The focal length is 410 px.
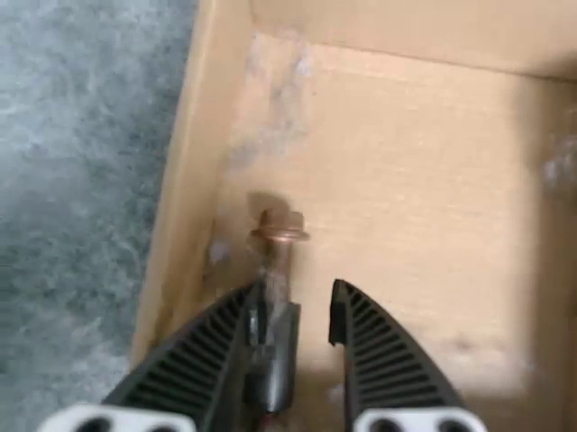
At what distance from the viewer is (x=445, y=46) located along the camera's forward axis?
180 mm

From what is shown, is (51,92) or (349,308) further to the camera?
(51,92)

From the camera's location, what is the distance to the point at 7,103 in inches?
6.77

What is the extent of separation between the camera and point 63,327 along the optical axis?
0.512ft

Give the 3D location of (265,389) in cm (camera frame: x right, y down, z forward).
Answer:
(-1.0, 5.2, 12.3)

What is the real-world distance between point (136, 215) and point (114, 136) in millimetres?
36

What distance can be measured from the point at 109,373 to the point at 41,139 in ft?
0.33

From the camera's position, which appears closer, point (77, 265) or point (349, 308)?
point (349, 308)

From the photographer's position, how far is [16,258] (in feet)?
0.52

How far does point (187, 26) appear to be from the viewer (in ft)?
0.61

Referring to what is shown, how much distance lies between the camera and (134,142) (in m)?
0.17

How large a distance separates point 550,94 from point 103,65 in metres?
0.20

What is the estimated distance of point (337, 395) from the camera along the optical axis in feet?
0.51

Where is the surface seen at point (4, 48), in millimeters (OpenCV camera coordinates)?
(-129, -74, 177)

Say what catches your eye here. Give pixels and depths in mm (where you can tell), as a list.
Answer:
- cardboard box [433,180]: 179 mm
- copper bolt [278,238]
- dark sleeve [271,369]: 124 mm

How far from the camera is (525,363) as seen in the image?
0.541 feet

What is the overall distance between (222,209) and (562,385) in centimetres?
15.5
